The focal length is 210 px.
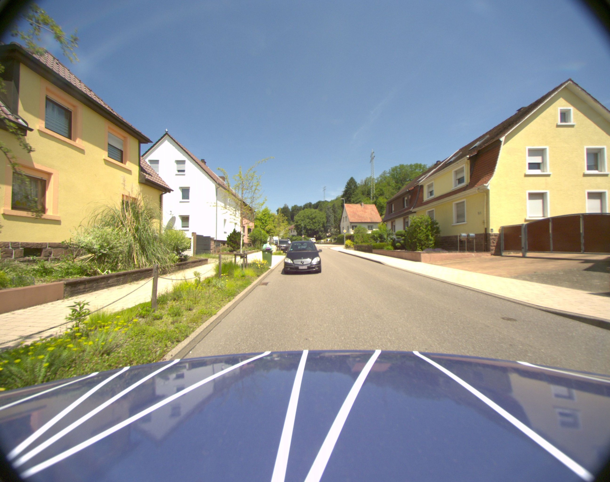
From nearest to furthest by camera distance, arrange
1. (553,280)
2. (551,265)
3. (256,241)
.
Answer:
(553,280) → (551,265) → (256,241)

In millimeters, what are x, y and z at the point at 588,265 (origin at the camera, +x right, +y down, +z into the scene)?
(10762, 824, 8167)

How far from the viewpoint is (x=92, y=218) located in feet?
28.8

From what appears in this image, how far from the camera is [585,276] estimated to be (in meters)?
6.76

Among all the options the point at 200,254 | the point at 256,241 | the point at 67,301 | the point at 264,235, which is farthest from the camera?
the point at 264,235

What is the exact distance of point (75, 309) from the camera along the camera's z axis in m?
4.90

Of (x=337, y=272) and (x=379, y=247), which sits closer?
(x=337, y=272)

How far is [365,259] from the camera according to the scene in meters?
16.7

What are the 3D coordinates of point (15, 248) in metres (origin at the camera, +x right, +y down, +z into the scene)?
(-8.71, 0.14, 6.42)

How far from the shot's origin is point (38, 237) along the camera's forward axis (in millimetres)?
7036

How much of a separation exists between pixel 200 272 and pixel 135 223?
3336 millimetres

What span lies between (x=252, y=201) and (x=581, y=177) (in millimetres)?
18850

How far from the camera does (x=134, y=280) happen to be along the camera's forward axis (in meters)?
7.22

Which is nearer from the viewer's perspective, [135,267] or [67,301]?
[67,301]

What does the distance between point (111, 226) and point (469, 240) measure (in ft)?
57.8

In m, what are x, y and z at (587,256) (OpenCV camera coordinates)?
(11.33, 0.53, 8.63)

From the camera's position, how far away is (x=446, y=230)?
16716mm

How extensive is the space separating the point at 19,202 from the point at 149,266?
4.07 meters

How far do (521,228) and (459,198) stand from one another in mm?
4261

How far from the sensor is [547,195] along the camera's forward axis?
41.2 feet

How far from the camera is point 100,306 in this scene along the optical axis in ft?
16.8

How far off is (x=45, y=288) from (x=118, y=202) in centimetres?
576

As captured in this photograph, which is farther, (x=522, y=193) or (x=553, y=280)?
(x=522, y=193)
